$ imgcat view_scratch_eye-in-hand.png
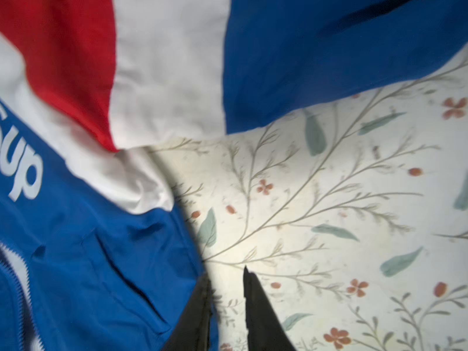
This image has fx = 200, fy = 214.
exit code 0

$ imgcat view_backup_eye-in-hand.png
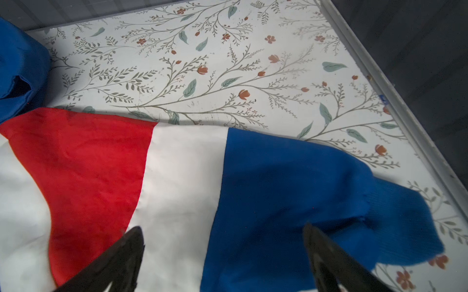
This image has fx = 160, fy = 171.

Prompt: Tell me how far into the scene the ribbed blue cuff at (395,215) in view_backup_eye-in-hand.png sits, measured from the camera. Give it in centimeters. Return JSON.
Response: {"result_cm": 14.0}

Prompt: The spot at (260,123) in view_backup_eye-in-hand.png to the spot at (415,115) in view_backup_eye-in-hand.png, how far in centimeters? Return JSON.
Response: {"result_cm": 21.9}

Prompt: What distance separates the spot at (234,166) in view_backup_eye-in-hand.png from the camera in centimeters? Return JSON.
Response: {"result_cm": 17.0}

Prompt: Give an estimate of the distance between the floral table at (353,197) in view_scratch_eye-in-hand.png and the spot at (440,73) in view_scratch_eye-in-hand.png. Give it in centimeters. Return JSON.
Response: {"result_cm": 8.9}

